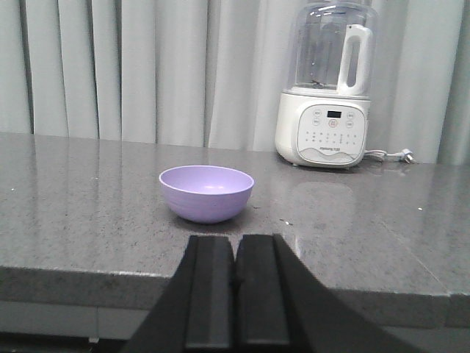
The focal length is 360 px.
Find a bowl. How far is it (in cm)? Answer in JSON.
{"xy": [208, 198], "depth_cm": 45.1}
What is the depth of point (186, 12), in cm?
91.9
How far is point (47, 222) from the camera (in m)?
0.475
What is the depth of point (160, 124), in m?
0.998
